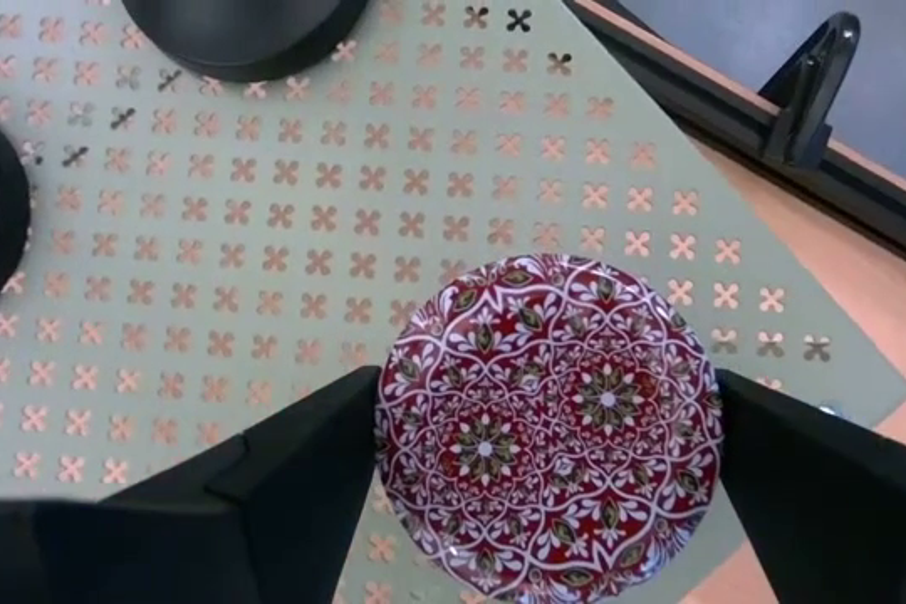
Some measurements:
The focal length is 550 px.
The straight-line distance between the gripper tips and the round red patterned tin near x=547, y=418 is 1.9 centimetres.
